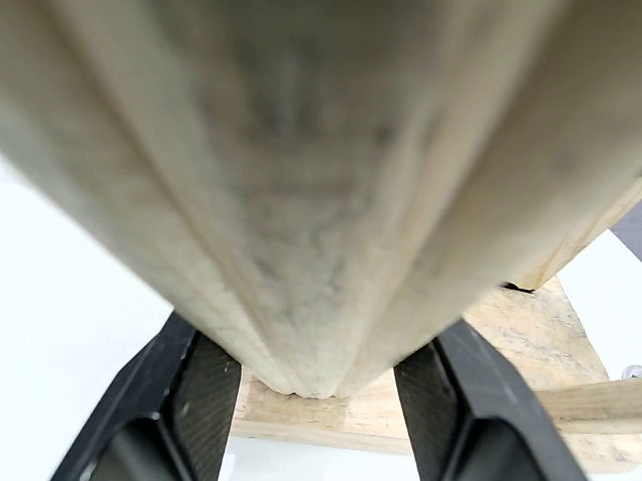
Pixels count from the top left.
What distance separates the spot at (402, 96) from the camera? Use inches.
Estimated at 1.3 in.

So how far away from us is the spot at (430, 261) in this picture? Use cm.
4.9 cm, roughly.

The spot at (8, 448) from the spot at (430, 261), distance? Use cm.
Looks like 17.9 cm.

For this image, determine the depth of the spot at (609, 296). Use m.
Its depth is about 0.231 m.

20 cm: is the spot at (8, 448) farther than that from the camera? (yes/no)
No.

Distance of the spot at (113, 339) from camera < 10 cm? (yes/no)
No.

